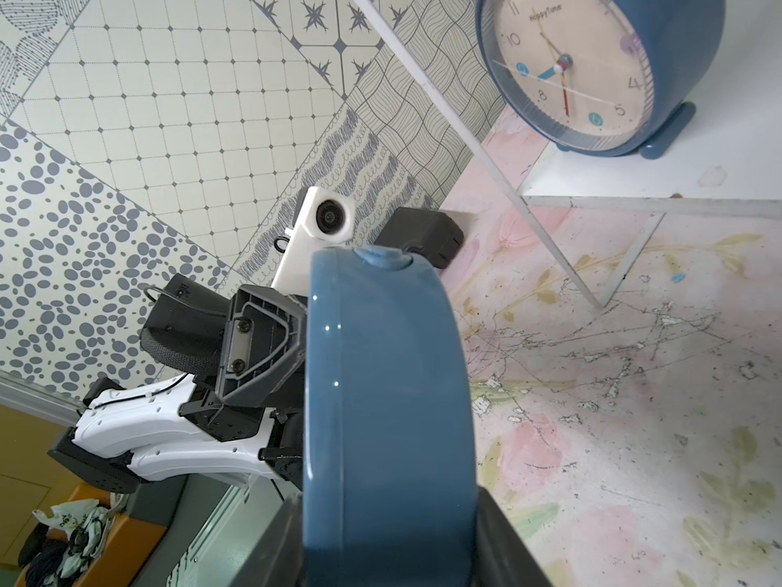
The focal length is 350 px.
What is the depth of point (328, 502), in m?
0.07
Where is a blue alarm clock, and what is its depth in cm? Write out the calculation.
Pixel: (594, 66)
Edge pixels: (493, 79), (699, 79)
Span in pixels = 699 - 493 = 206 px
Physical span ≈ 11.9 cm
Distance from the camera = focal length × physical span / span in pixels = 350 × 11.9 / 206 = 20.2 cm
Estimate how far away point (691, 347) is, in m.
0.29
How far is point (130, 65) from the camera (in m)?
0.51
